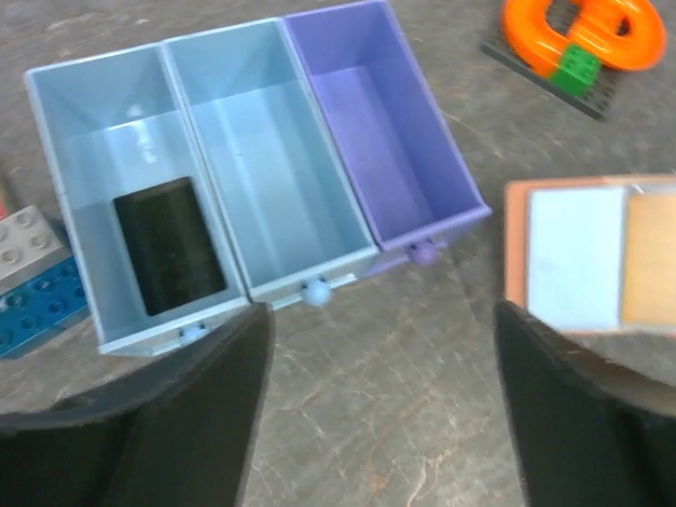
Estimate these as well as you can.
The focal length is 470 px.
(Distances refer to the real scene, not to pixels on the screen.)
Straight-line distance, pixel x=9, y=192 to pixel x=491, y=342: 14in.
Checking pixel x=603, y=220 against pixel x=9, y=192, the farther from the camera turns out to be pixel x=9, y=192.
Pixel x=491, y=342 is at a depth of 13in.
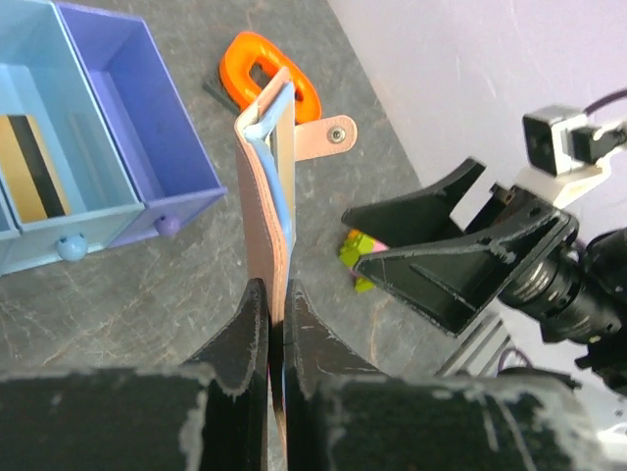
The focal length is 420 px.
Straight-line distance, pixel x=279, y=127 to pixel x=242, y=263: 10in.
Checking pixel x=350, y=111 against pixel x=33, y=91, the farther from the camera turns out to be pixel x=350, y=111.
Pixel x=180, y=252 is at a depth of 14in.
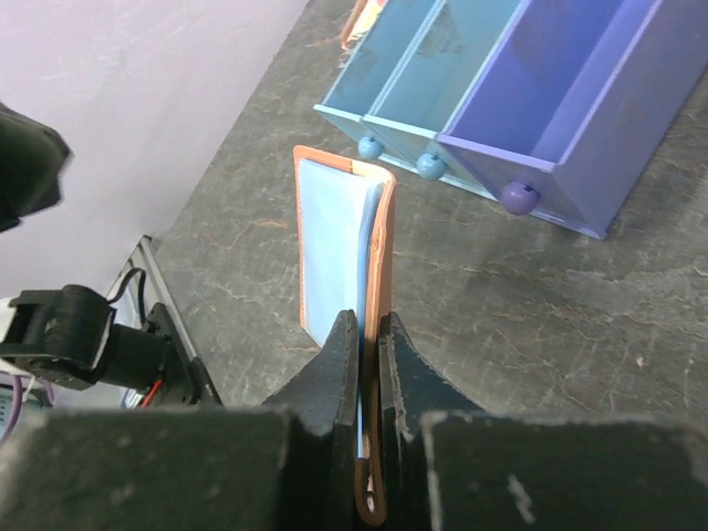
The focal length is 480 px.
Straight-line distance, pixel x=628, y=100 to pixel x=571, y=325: 4in.
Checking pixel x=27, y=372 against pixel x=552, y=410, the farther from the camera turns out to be pixel x=27, y=372.
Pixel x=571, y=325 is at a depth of 10in.
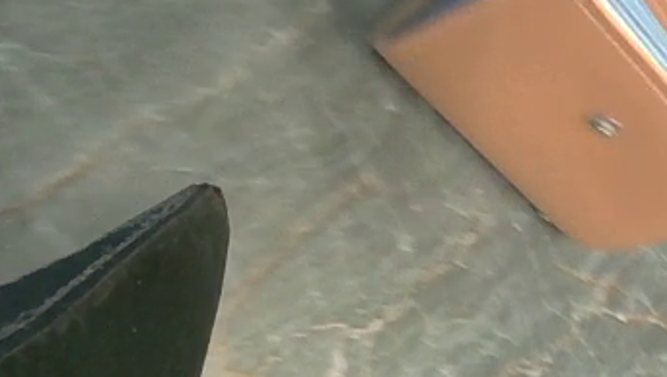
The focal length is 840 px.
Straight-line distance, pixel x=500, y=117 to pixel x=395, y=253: 2in.
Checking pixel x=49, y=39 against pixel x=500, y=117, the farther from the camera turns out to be pixel x=500, y=117.
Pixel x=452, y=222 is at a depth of 11in.
